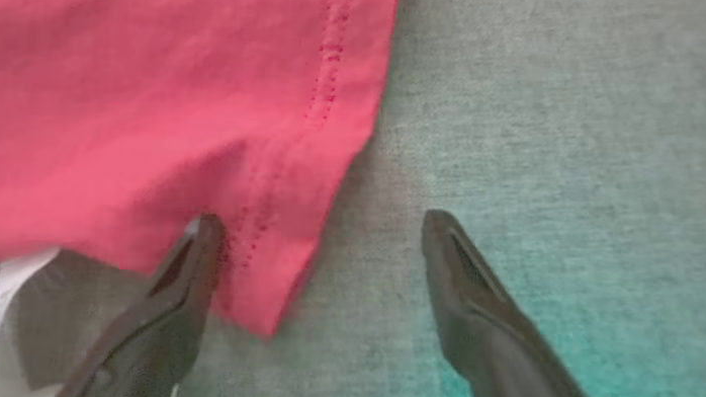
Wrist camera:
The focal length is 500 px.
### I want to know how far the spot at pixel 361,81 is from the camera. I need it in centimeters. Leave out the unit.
12.0

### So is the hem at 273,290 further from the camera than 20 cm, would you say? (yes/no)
No.

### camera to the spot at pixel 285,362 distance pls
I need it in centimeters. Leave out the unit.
9.9

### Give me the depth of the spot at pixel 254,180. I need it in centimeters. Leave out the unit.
10.6

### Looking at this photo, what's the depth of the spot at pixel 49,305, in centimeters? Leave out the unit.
10.6

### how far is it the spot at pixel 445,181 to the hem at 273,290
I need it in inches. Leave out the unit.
1.8

